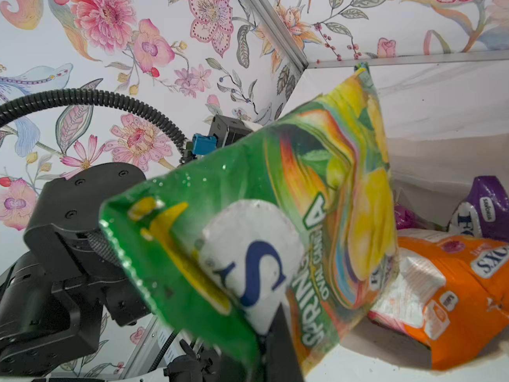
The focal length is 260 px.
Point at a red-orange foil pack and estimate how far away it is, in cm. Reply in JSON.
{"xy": [463, 287], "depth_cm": 18.9}
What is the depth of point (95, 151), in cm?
58.1
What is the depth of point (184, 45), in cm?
64.5
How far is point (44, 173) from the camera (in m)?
0.535
